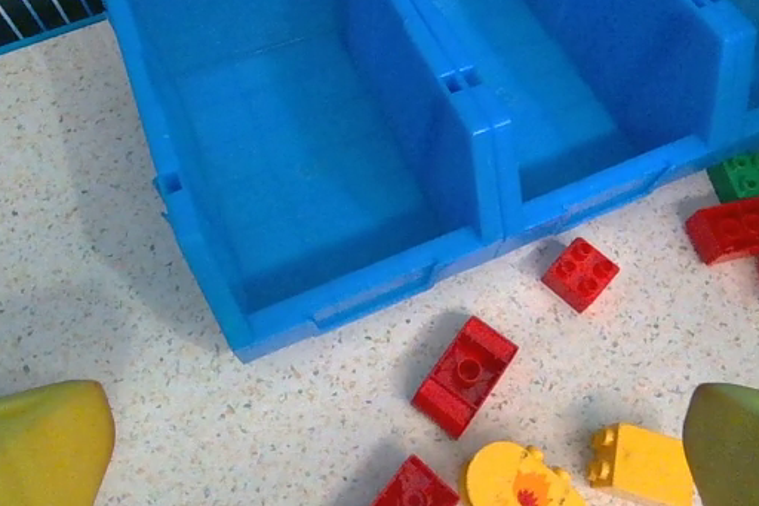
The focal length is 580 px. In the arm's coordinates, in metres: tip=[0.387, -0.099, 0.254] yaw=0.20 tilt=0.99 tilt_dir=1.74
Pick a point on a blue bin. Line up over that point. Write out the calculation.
Blue bin: pixel (343, 300)
Where the gripper would land: (377, 490)
Offset right in the image: about -0.020 m
Offset up in the image: about 0.086 m
Image right, in the arm's axes = (cos(yaw), sin(yaw)) = (cos(0.20), sin(0.20)) = (0.980, 0.199)
Image up, in the arm's axes = (-sin(yaw), cos(yaw)) = (-0.199, 0.980)
Move = offset right * image right + offset up * image up = -0.020 * (0.980, 0.199) + 0.086 * (-0.199, 0.980) = (-0.037, 0.080) m
Target = tip + move = (0.387, -0.099) + (-0.037, 0.080) = (0.350, -0.019) m
Length of the move = sqrt((-0.037)^2 + 0.080^2) = 0.088 m
Lined up to begin with (within 0.02 m)? 0.088 >= 0.02, so no
